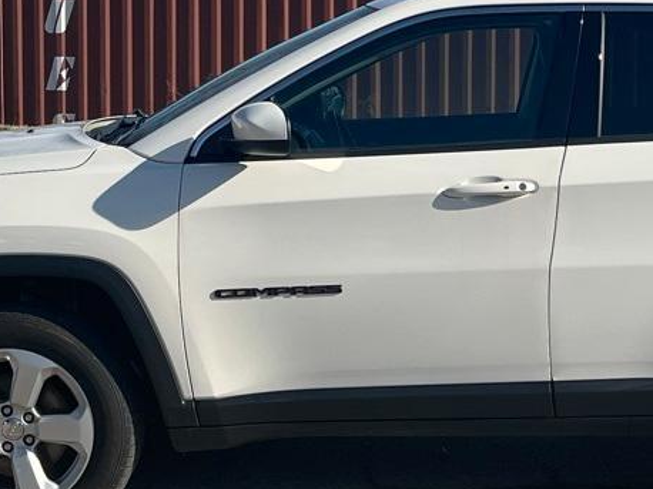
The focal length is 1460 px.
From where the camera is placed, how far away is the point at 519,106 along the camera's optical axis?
4.63 meters

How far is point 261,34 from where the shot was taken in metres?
18.0

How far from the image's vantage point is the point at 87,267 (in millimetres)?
4538

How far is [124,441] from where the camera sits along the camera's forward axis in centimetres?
463

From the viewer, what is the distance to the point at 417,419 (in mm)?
4577

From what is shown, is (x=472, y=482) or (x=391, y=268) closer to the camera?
(x=391, y=268)

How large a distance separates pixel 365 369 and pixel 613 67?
1.23m

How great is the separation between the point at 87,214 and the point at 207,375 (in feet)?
2.01

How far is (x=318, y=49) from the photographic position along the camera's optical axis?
4661 mm

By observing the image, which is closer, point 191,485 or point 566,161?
point 566,161

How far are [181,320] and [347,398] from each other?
56 cm

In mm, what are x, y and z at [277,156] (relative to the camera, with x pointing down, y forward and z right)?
(-271, 4504, -149)

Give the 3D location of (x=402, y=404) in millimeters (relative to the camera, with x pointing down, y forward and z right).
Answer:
(496, 4564, 238)

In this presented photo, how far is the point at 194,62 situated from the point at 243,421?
45.9ft

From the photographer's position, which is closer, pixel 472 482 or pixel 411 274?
pixel 411 274

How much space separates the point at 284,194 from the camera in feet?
14.7

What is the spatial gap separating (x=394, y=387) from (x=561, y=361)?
524 mm

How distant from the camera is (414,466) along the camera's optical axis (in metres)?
5.48

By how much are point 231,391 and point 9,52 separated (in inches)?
578

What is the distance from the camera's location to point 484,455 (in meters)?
5.61

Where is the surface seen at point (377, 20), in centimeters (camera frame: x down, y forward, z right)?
(-72, 467, 16)
